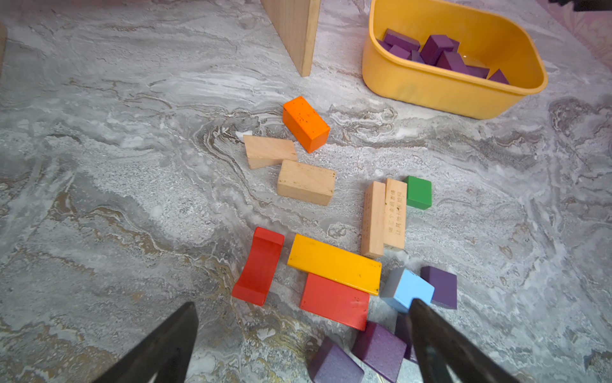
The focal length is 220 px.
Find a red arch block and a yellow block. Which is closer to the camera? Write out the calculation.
Red arch block: at (251, 288), depth ~ 18.4 cm
Yellow block: at (315, 257), depth ~ 20.9 cm
Depths: 18.4 < 20.9
Closer: red arch block
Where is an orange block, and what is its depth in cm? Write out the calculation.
Location: (302, 120)
Endpoints: (288, 102), (322, 145)
Span in the image = sqrt((322 - 288)**2 + (145 - 102)**2) = 55 px
Real span ~ 6.6 cm
Depth = focal length * real span / span in the image = 220 * 6.6 / 55 = 26.4 cm
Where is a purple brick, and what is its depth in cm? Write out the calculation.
Location: (379, 347)
Endpoints: (370, 367), (393, 335)
Span in the image = sqrt((393 - 370)**2 + (367 - 335)**2) = 39 px
Real span ~ 3.0 cm
Depth = focal length * real span / span in the image = 220 * 3.0 / 39 = 16.9 cm
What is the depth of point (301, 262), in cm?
20.6
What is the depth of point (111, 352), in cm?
17.6
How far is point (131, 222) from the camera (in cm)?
21.8
